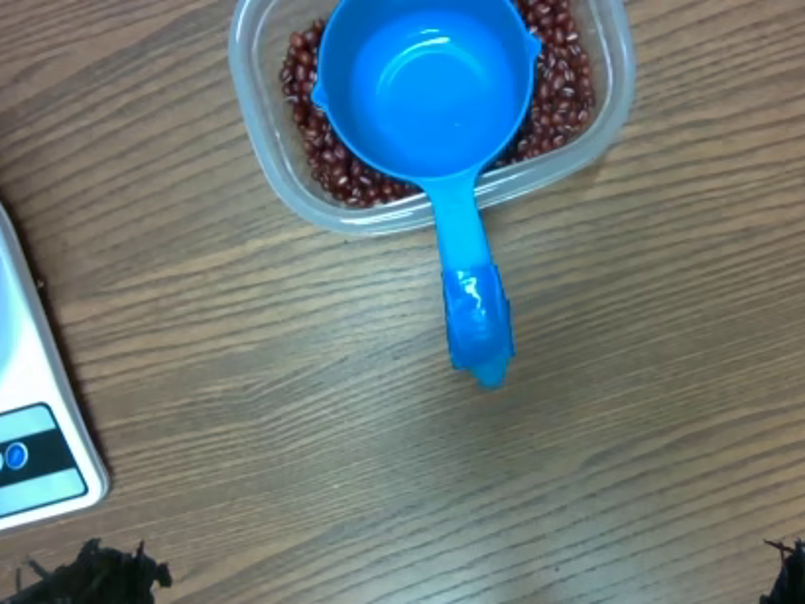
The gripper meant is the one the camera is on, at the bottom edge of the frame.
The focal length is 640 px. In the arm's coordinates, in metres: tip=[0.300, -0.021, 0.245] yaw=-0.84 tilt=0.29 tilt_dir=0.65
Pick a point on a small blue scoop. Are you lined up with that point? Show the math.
Small blue scoop: pixel (428, 60)
Going straight down, the gripper lands at: (456, 375)
Error right in the image ≈ -0.014 m
Error up in the image ≈ 0.139 m
Image right, in the arm's axes = (cos(yaw), sin(yaw)) = (cos(-0.84), sin(-0.84)) = (0.667, -0.745)
Image up, in the arm's axes = (-sin(yaw), cos(yaw)) = (0.745, 0.667)
Move = error right * image right + error up * image up = -0.014 * (0.667, -0.745) + 0.139 * (0.745, 0.667) = (0.094, 0.103) m
Goal = tip + move = (0.300, -0.021) + (0.094, 0.103) = (0.394, 0.082) m
Distance to move = sqrt(0.094^2 + 0.103^2) = 0.139 m
Lined up (within 0.02 m)? 0.139 >= 0.02, so no
